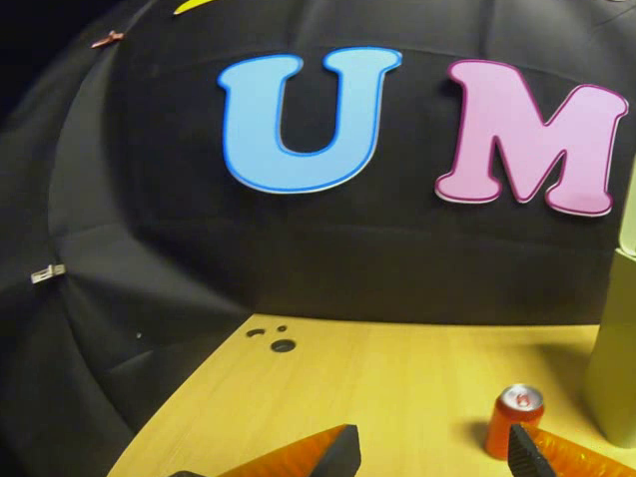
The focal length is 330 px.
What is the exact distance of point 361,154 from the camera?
1.793ft

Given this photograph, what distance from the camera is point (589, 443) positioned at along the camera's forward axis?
223 millimetres

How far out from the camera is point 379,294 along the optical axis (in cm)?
63.9

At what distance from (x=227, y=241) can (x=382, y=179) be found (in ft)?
1.170

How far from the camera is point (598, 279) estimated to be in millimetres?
465

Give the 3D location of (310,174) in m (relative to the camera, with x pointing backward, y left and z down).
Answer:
(-0.581, 0.020, -0.133)

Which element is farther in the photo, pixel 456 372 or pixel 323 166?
pixel 323 166

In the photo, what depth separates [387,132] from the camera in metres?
0.528

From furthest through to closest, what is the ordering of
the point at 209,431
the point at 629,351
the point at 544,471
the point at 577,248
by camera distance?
the point at 577,248, the point at 209,431, the point at 629,351, the point at 544,471

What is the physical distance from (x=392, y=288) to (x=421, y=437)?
13.68 inches

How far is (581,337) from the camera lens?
50.4 centimetres

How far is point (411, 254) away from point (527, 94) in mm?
413

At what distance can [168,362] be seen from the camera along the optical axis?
712mm

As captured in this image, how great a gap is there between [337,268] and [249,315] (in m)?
0.283

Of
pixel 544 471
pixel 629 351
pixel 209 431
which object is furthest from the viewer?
pixel 209 431

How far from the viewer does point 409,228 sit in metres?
0.571

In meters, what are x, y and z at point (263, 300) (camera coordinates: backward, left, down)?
(-0.722, 0.131, 0.155)

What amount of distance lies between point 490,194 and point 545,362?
0.389 metres

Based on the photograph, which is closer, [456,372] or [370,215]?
[456,372]

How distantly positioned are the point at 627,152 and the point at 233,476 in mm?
739

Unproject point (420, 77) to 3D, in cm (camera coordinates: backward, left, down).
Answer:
(-48.3, -14.7, -33.1)

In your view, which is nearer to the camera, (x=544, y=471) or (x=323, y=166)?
(x=544, y=471)

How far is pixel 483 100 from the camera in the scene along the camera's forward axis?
1.500ft
